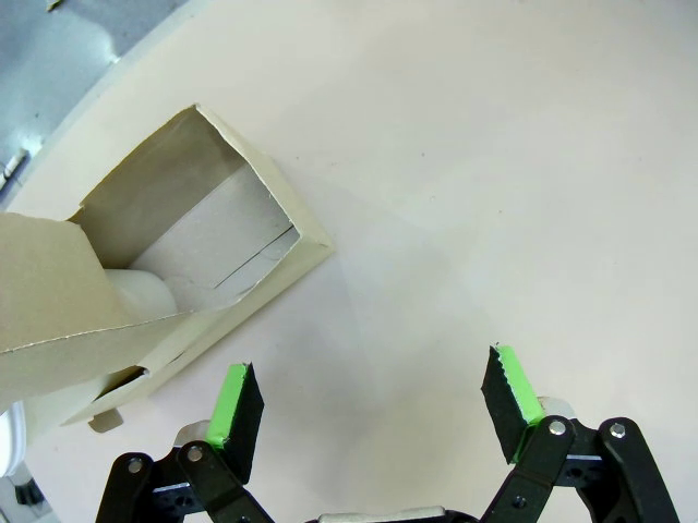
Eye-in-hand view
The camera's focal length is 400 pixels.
Estimate how far from the lens the carrier at (196, 219) is. Give it in millimeters.

Approximately 260 millimeters.

Work out whether the spot at (460, 251) or the spot at (165, 154) is the more distant one.

The spot at (460, 251).

The spot at (10, 315) and the spot at (507, 263): which of them is farther from the lens?

The spot at (507, 263).

Give me the depth of the spot at (520, 73). Give it in millimeters.

Approximately 233 millimeters.

